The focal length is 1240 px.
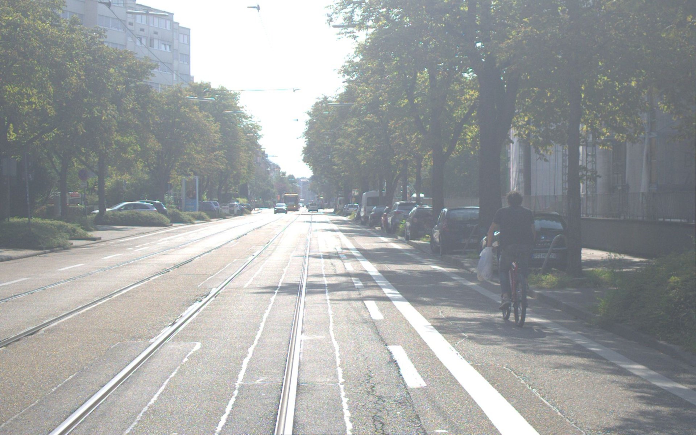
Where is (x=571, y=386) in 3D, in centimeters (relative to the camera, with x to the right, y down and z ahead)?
(191, 146, 1053)

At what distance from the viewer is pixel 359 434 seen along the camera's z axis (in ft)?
26.9

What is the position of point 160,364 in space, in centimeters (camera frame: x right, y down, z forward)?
(-173, 140, 1157)

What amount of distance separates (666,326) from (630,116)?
54.1ft

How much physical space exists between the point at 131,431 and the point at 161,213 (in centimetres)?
6761

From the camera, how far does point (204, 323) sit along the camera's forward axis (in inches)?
607

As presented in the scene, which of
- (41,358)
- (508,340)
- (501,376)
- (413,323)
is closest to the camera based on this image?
(501,376)

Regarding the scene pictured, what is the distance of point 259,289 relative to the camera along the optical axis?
21.2m

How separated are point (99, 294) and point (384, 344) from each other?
26.2 ft

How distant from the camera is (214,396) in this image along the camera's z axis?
386 inches

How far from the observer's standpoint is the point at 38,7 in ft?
137

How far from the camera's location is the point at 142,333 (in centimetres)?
1408

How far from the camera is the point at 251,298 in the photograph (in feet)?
63.8

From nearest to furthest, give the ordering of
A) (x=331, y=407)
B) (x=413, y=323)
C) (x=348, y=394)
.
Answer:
(x=331, y=407), (x=348, y=394), (x=413, y=323)

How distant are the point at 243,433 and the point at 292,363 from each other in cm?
349

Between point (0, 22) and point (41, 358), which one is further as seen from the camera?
point (0, 22)

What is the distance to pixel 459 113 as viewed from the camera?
48764mm

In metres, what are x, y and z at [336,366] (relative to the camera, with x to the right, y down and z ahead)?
(-0.09, 1.41, 11.47)

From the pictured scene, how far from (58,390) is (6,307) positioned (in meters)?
8.07

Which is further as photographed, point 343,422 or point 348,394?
point 348,394

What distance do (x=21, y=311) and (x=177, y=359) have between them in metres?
5.66

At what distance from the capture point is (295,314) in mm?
16672

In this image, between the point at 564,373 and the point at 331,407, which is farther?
the point at 564,373
